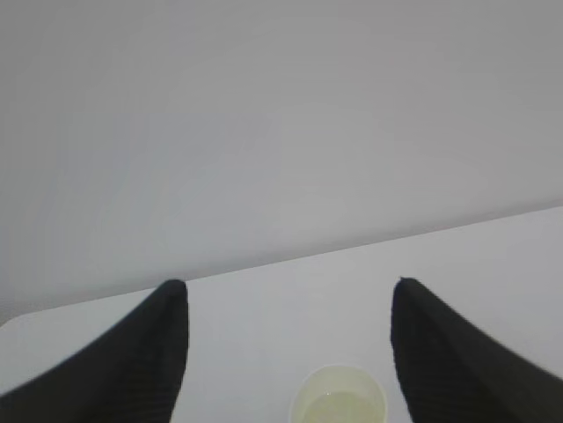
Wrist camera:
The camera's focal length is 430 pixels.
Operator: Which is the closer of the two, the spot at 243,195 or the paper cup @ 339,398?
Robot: Should be the paper cup @ 339,398.
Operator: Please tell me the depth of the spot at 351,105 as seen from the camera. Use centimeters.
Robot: It's 51 cm away.
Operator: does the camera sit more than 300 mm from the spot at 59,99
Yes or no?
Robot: yes
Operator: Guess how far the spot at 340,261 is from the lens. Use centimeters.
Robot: It's about 58 cm away.
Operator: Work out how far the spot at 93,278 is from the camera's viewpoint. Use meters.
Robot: That's 0.59 m.
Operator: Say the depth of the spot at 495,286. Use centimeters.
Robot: The camera is 50 cm from the spot at 495,286.
